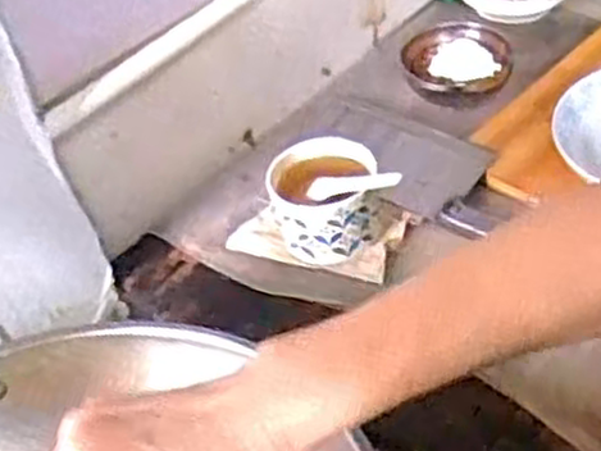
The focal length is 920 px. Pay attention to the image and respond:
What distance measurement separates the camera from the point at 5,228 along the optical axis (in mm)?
716

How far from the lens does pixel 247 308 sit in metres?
0.762

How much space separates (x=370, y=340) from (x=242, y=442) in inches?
2.53

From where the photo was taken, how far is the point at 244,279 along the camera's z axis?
79.1 cm

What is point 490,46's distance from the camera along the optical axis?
0.922 metres

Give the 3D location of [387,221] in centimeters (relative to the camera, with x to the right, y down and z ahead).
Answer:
(7.8, -0.4, 80.0)

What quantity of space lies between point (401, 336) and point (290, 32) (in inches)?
23.30

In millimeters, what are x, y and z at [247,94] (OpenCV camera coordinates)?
(-47, -130, 927)

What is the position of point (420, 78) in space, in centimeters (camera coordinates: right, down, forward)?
(12.0, -14.4, 89.3)

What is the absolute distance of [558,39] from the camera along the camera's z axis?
1.002 metres

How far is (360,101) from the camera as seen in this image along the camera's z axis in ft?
3.025

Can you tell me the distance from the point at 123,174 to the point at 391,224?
22.9 centimetres

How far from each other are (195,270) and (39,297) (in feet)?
0.397

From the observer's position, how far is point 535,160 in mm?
801

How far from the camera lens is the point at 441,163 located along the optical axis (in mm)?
825

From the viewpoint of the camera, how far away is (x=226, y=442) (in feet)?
1.230
